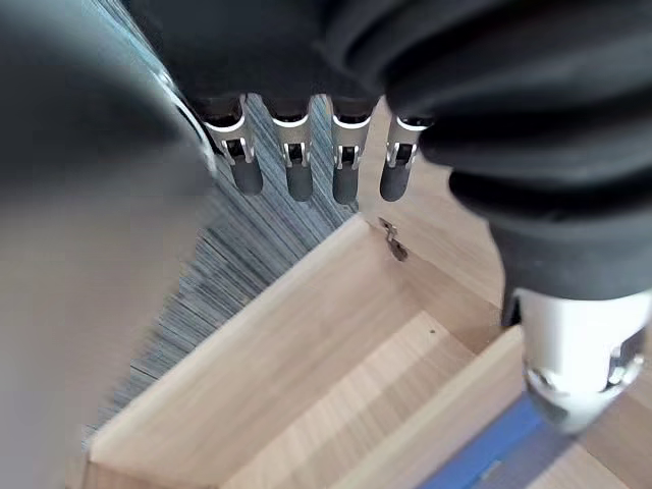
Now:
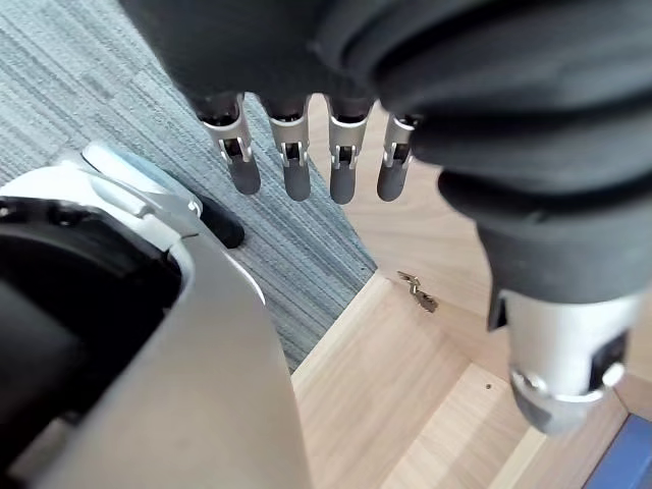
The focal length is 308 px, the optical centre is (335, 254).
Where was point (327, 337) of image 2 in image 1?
[298, 267]
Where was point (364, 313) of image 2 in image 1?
[337, 250]
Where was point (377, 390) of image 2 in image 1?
[335, 320]
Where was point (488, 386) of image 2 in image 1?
[432, 331]
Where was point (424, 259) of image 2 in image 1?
[407, 210]
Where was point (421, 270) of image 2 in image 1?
[400, 221]
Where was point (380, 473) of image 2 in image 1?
[324, 386]
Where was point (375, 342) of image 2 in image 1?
[342, 279]
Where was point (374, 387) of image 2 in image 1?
[333, 317]
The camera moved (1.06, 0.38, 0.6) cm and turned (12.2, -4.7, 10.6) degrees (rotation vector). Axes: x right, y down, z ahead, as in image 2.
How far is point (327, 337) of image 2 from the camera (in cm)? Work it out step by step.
Match in image 1: (298, 267)
Lens distortion: small
Without the rotation = (298, 267) rotated by (-12.2, 4.7, -10.6) degrees = (332, 338)
Parallax in x = 332 − 327 = 5 px, too small to triangulate
Depth by eye ≈ 69.4 cm
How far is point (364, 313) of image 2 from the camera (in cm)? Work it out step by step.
Match in image 1: (337, 250)
Lens distortion: small
Without the rotation = (337, 250) rotated by (-12.2, 4.7, -10.6) degrees = (368, 313)
Parallax in x = 368 − 364 = 4 px, too small to triangulate
Depth by eye ≈ 67.5 cm
